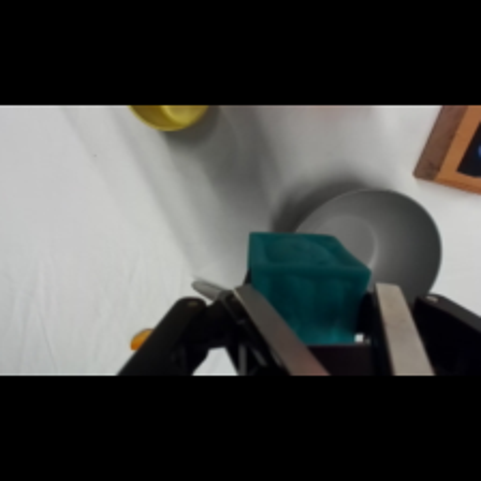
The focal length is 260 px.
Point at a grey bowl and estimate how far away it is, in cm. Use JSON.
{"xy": [389, 232], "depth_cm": 32.4}
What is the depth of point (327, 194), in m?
0.327
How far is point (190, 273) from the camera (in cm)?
35.6
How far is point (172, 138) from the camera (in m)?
0.307
